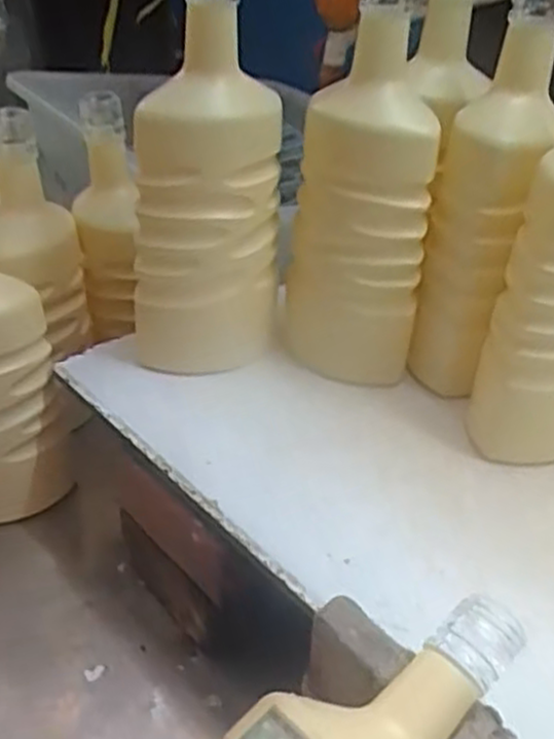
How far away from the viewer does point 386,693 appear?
12.20 inches

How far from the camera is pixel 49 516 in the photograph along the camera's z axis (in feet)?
1.958

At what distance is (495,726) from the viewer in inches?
11.84

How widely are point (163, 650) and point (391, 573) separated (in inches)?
7.03

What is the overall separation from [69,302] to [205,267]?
16.1 cm

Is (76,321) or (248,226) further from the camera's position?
(76,321)

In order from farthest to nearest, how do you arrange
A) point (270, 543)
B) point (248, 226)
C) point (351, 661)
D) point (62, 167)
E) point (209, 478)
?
1. point (62, 167)
2. point (248, 226)
3. point (209, 478)
4. point (270, 543)
5. point (351, 661)

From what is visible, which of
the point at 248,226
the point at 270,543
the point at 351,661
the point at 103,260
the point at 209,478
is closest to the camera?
the point at 351,661

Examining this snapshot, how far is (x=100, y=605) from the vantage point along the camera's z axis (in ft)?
1.750

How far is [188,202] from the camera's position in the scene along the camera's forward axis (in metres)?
0.475

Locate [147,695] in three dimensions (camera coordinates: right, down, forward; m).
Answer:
(-0.079, 0.197, 0.472)

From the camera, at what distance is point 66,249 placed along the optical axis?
1.952 ft

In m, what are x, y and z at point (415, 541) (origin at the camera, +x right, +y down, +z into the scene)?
(0.074, 0.092, 0.424)

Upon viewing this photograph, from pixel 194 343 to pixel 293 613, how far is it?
7.82 inches

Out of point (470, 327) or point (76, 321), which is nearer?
point (470, 327)

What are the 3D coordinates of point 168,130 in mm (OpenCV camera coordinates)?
(-60, -132, 453)

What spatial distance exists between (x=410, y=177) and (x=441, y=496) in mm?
186

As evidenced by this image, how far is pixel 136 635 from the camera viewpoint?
1.664 ft

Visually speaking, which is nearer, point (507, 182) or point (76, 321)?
point (507, 182)

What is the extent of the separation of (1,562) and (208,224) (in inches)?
10.89

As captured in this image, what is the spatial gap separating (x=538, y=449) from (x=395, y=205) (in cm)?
17.1

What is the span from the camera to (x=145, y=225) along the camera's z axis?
493mm

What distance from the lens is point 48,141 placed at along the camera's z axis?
863 mm
